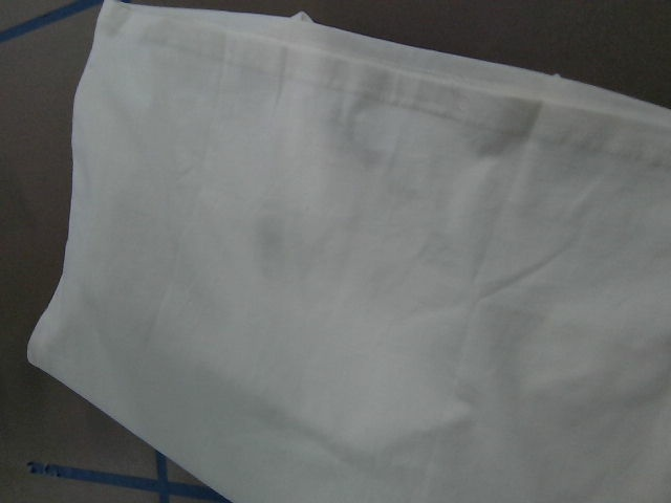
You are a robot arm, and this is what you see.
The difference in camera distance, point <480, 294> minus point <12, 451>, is -19.1 cm.
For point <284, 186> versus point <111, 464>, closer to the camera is point <284, 186>.
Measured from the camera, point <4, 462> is 46.1 cm away.
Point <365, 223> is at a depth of 29.1 cm.
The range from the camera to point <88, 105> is 37.9 cm.
